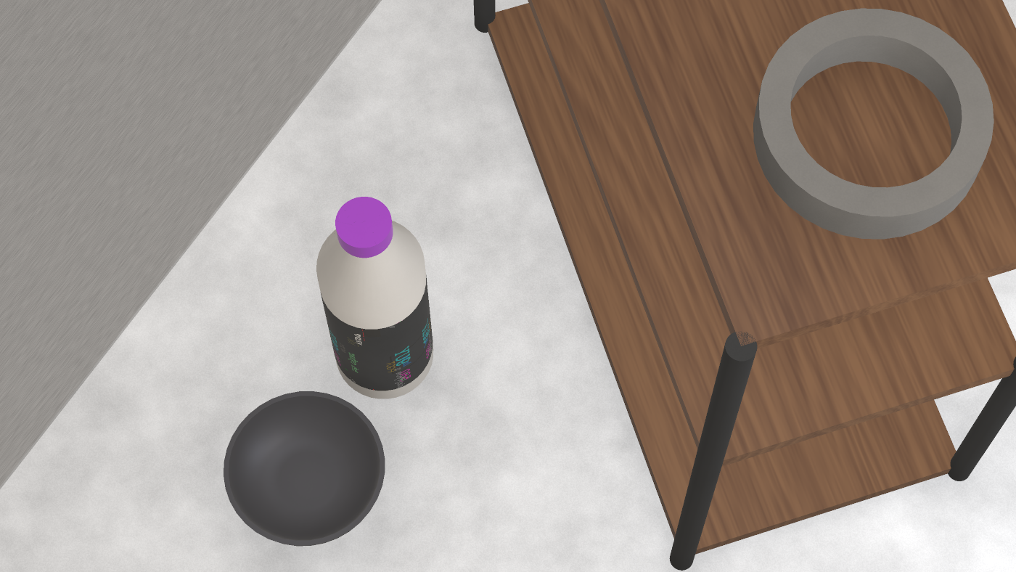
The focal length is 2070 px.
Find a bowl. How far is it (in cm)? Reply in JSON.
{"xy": [304, 468], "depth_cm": 124.4}
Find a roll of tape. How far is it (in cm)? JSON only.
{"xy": [902, 52], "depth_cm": 94.4}
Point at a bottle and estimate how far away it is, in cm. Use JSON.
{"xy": [376, 300], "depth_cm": 113.3}
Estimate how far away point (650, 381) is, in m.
1.258
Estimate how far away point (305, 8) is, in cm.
214.6
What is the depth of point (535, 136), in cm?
132.3
